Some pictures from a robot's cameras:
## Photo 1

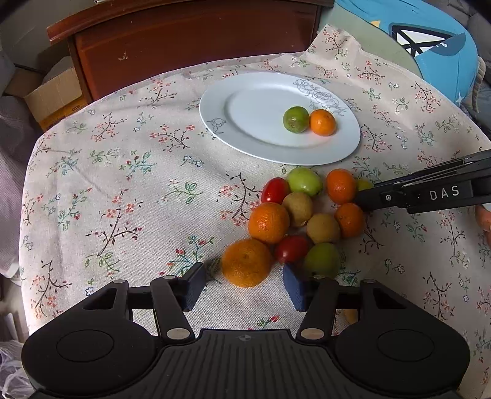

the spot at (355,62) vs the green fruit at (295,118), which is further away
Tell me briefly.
Looks like the spot at (355,62).
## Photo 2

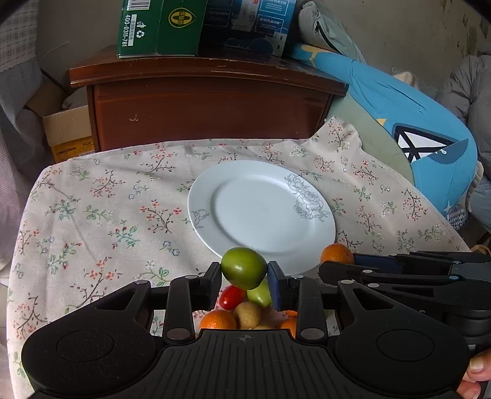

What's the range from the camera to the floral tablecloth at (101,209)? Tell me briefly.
Roughly 26.0 cm.
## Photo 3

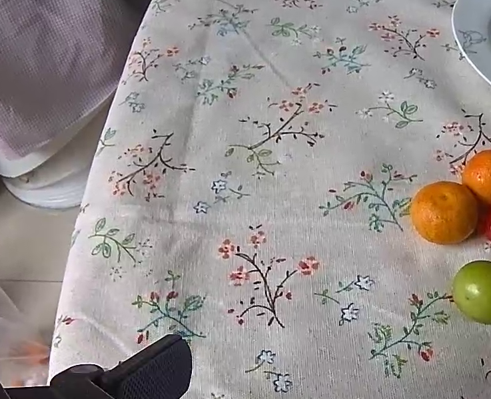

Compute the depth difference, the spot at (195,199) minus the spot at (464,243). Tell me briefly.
4.8 cm behind.
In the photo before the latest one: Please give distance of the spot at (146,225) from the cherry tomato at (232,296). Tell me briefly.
Around 13.4 cm, point to point.
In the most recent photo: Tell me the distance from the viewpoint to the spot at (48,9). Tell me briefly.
53.3 cm.
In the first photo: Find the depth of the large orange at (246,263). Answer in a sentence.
I'd estimate 14.5 cm.
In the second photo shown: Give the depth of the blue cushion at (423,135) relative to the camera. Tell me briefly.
26.8 cm.
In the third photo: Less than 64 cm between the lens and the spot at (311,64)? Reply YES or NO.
YES
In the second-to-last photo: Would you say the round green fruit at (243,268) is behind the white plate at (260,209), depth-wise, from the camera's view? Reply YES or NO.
NO
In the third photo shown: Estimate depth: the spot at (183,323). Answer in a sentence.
The depth is 24.3 cm.
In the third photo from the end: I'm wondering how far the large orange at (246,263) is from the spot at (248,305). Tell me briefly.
About 3.5 cm, straight-line.
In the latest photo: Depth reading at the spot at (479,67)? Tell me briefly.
Approximately 29.7 cm.
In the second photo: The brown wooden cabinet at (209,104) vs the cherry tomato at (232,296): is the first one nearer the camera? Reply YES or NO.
NO
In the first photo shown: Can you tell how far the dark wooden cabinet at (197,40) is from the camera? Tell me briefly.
Estimated at 27.8 cm.
